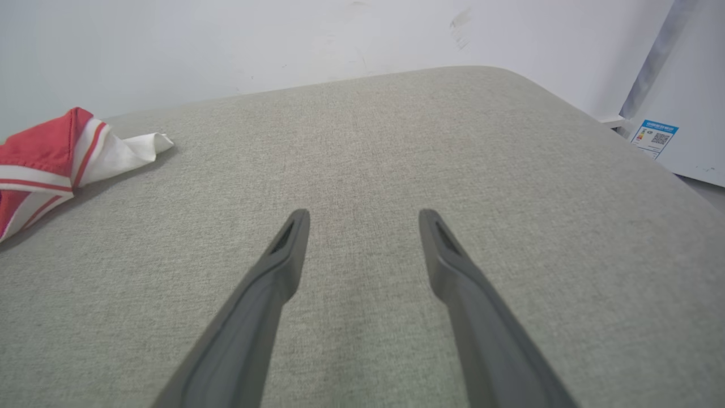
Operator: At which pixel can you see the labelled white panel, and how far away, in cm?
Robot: (654, 136), 60.6 centimetres
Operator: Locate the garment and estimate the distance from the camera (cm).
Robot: (51, 153), 20.3 centimetres
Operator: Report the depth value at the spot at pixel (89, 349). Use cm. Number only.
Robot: 13.7
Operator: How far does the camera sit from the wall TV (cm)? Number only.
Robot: Wall TV not visible
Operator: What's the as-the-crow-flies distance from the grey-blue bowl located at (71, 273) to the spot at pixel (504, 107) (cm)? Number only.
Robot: Can't see any grey-blue bowl
